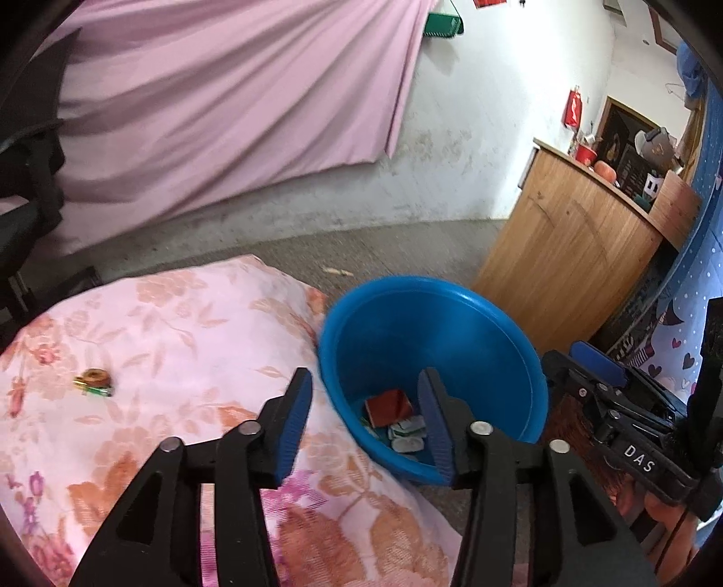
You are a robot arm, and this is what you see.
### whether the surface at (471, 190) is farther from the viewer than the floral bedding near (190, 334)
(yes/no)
Yes.

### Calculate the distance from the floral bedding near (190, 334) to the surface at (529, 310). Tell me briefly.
Approximately 30.0 inches.

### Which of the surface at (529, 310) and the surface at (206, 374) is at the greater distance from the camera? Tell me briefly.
Probably the surface at (529, 310).

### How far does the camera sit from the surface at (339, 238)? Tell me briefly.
Around 48.2 inches.

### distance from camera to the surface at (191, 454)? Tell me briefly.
Roughly 2.5 inches.

